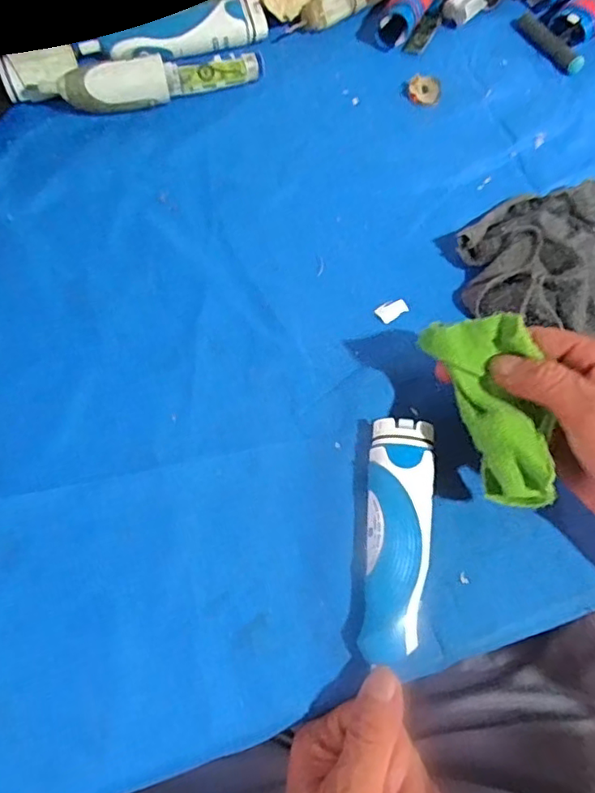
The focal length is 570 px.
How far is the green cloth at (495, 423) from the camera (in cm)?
30.1
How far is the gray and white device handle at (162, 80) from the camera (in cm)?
42.3
